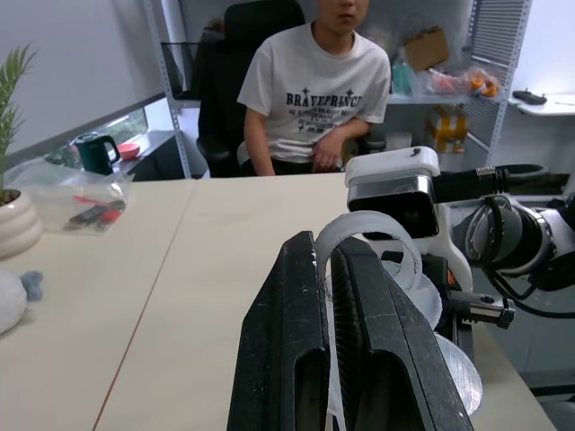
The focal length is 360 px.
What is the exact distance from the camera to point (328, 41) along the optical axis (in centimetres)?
102.6

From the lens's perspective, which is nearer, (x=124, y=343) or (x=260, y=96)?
(x=124, y=343)

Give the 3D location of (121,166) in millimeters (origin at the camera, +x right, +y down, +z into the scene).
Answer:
(-668, -218, 1427)

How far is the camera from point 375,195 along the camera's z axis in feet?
0.559

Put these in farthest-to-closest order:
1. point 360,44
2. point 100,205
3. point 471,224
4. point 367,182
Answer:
point 360,44 → point 100,205 → point 471,224 → point 367,182

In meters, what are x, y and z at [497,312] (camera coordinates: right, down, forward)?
(0.105, 0.046, 0.175)

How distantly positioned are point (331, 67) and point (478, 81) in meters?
0.942

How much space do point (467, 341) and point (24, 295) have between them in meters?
0.419

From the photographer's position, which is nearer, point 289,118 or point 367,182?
point 367,182

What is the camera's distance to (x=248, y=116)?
1113mm

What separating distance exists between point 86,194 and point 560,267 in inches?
25.78

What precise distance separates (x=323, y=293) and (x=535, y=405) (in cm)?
34.1

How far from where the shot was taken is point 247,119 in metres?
1.116

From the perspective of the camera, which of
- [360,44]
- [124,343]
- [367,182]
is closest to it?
[367,182]

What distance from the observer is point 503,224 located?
0.271m

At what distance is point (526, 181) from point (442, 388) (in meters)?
0.159

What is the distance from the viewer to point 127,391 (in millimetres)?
316

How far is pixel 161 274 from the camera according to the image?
45.5 centimetres

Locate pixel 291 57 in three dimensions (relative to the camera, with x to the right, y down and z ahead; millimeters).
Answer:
(14, -482, 1042)

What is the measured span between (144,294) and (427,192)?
0.362 m

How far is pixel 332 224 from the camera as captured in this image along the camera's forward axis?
92 millimetres

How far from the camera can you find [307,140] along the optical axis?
1.141 m

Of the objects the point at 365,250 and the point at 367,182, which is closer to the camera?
the point at 365,250
